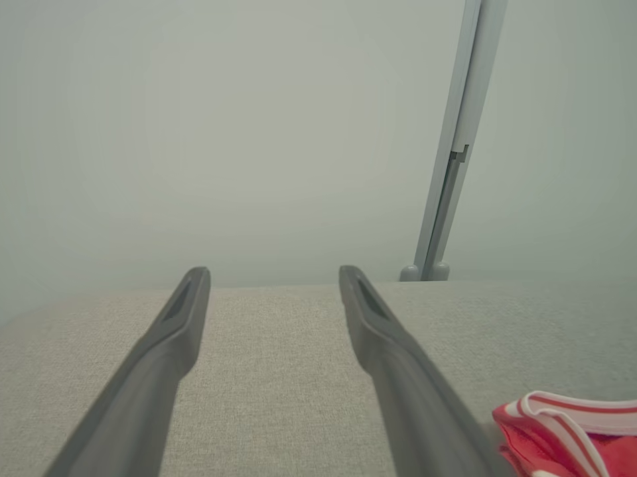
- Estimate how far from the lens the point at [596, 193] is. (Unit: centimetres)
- Roughly 77.3 centimetres.
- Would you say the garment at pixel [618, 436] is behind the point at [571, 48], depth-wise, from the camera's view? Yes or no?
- no
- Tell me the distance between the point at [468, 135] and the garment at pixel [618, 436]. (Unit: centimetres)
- Looks like 57.3 centimetres.
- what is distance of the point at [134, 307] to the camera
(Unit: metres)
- 0.358 metres, roughly.
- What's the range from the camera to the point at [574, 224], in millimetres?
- Looks like 796 millimetres.
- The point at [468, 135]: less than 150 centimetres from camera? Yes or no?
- yes
